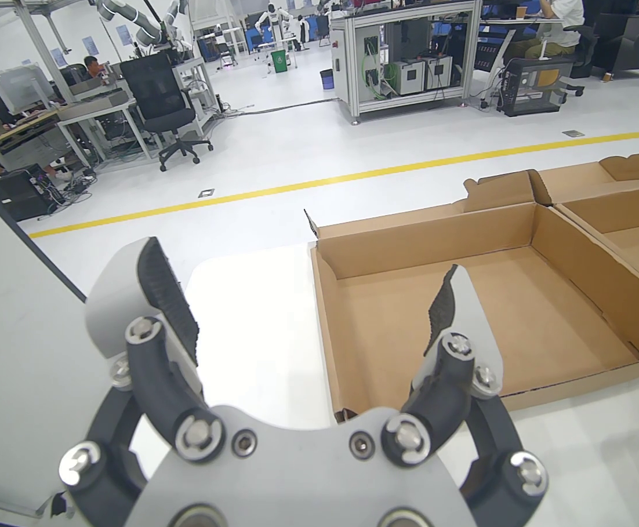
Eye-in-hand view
Out of point column 13, row 173 and point column 589, row 65, the one further from the camera is point column 589, row 65.
Looking at point column 435, row 71 and point column 286, row 322, the camera sits closer to point column 286, row 322.
The distance from the camera to point column 25, row 449 comes out to 34 cm.
Point column 295, row 123 lies at roughly 317 cm from the camera.
Point column 584, row 90 sits 283 cm from the camera.
